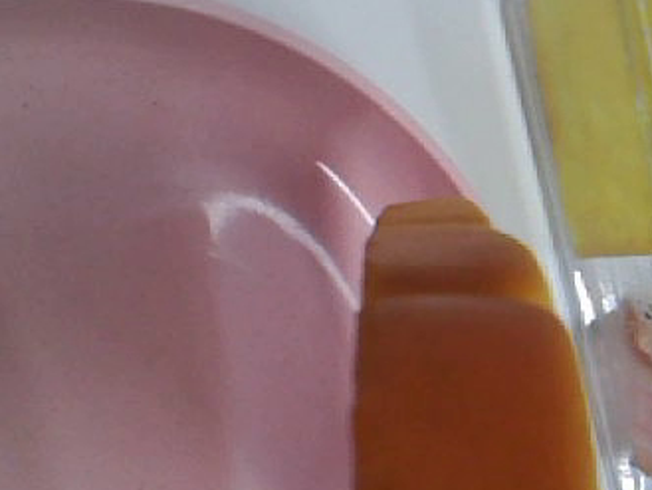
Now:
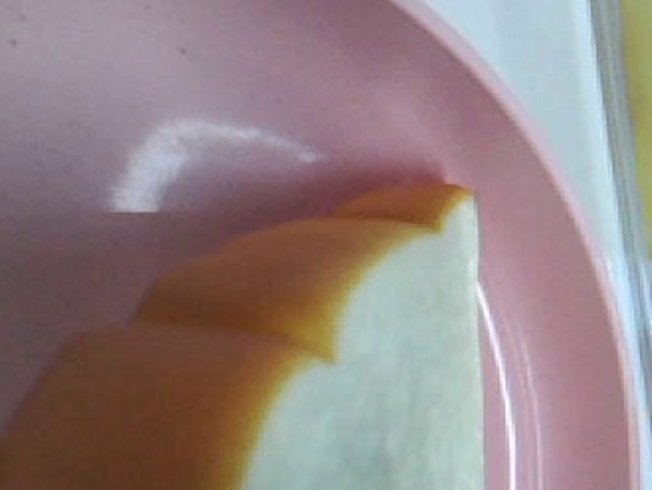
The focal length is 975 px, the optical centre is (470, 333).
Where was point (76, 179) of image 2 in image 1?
[72, 206]
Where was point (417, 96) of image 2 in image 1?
[339, 128]
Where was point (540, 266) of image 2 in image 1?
hidden
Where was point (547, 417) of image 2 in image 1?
hidden
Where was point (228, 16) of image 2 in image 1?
[183, 76]
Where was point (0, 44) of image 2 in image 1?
[11, 108]
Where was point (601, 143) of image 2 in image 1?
[525, 160]
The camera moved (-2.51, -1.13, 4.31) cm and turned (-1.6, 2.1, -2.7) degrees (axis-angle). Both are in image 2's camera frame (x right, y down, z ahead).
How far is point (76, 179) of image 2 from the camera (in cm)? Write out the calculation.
Same point in image 1: (72, 206)
Lens distortion: small
Without the rotation = (72, 206) rotated by (1.6, -2.1, 2.7) degrees = (35, 156)
Disparity in x = 35 − 76 = -41 px
Pixels from centre = 35 − 470 = -435 px
Depth = (focal length × move right − pixels from centre × move ahead) ÷ disparity = (975 × (-2.51) − (-435) × 4.31) ÷ (-41) = (-2447.25 − (-1874.85)) ÷ (-41) = -572.4 ÷ (-41) = 14.0 cm
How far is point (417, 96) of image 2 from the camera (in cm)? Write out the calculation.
Same point in image 1: (339, 128)
Lens distortion: small
Without the rotation = (339, 128) rotated by (1.6, -2.1, 2.7) degrees = (312, 91)
Disparity in x = 312 − 417 = -105 px
Pixels from centre = 312 − 470 = -158 px
Depth = (focal length × move right − pixels from centre × move ahead) ÷ disparity = (975 × (-2.51) − (-158) × 4.31) ÷ (-105) = (-2447.25 − (-680.98)) ÷ (-105) = -1766.27 ÷ (-105) = 16.8 cm
